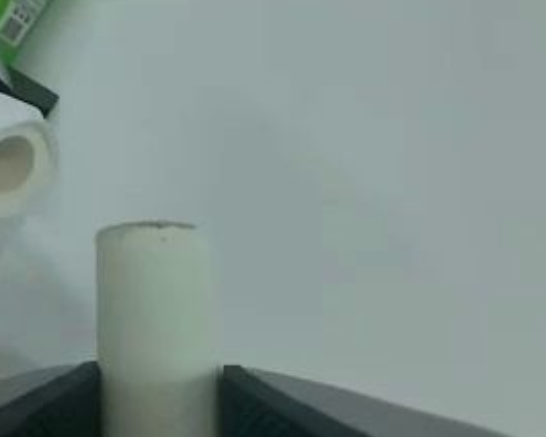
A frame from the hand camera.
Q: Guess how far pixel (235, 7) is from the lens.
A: 0.306 m
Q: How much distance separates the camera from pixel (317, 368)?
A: 0.374 m
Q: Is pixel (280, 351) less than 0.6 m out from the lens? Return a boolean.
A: true
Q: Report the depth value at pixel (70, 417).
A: 0.070 m
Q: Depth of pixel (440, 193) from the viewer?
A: 0.390 m
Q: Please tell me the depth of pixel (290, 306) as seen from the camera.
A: 0.356 m
